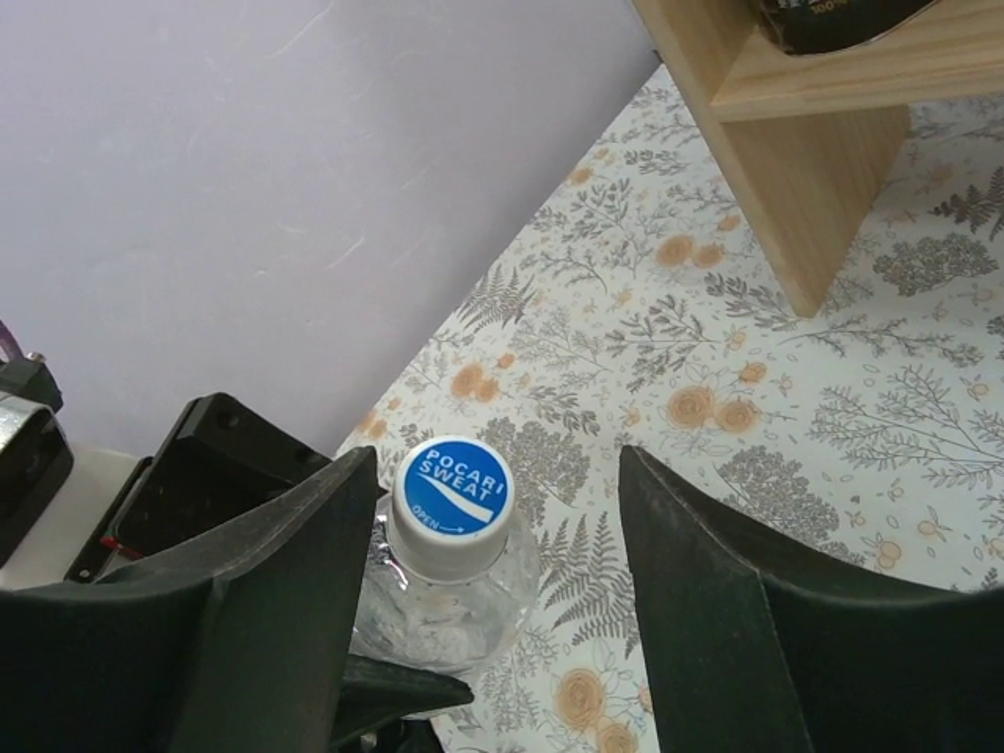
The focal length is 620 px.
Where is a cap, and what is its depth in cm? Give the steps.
Location: (455, 501)
Opposite edges: (440, 580), (463, 437)
Size in pixels = √((463 - 440)² + (580 - 437)²) = 145 px
Real size ≈ 3.5 cm
Distance = focal length × real size / size in pixels = 620 × 3.5 / 145 = 15.0 cm
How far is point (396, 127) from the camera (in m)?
0.70
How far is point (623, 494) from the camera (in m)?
0.14
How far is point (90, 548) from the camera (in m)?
0.20
